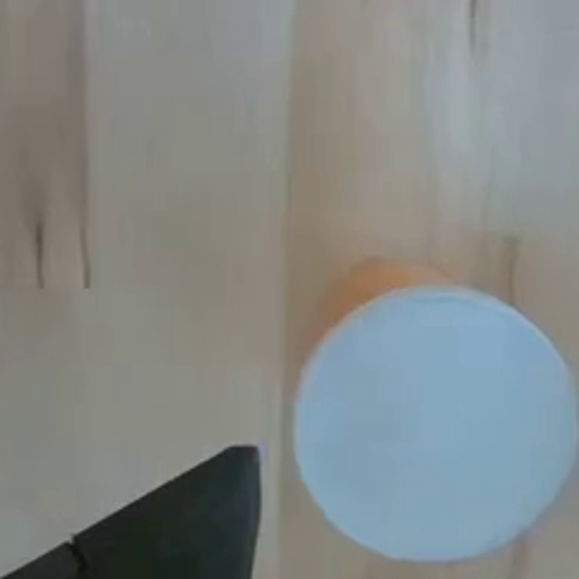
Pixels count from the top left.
Can the hand, opened 2.9cm, get around the white cap @ (438, 407)? Answer: no
distance camera the white cap @ (438, 407) Answer: 12.0cm
